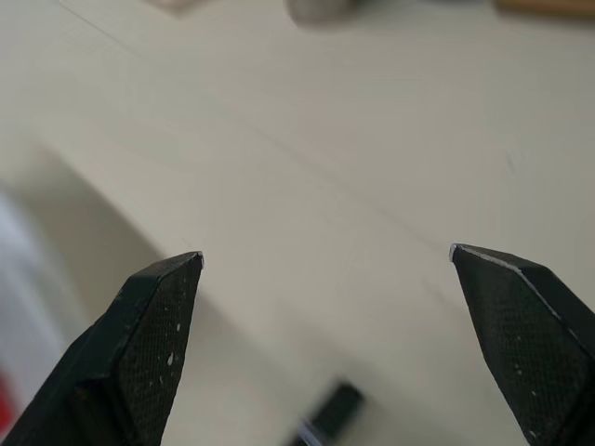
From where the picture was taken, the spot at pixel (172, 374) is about 7.8 cm away.
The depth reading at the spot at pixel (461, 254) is 9.7 cm.
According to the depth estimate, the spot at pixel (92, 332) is 6.2 cm from the camera.
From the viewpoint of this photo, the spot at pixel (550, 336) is 6.3 cm away.
